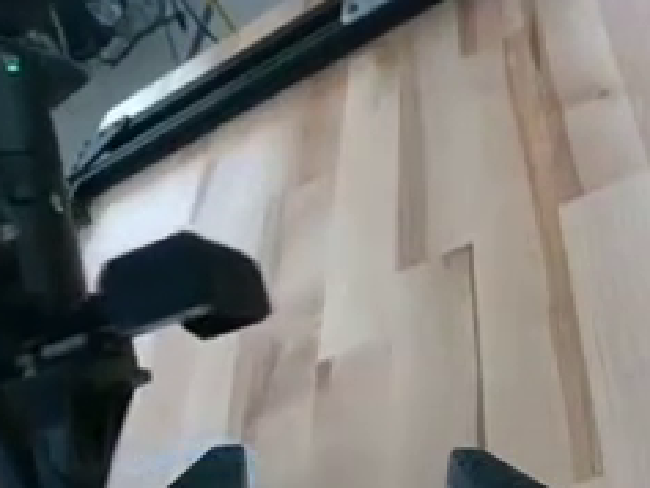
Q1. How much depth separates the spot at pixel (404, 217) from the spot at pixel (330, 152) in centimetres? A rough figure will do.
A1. 11 centimetres

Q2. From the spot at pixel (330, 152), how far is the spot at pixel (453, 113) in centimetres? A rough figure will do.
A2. 9 centimetres

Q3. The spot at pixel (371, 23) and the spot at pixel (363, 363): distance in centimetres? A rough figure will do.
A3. 33 centimetres

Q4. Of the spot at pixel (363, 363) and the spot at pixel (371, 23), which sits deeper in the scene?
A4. the spot at pixel (371, 23)

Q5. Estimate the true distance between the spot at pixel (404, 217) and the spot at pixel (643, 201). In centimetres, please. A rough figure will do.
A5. 14 centimetres

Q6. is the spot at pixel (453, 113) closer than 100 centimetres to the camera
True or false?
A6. true

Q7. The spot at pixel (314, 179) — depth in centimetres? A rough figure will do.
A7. 59 centimetres

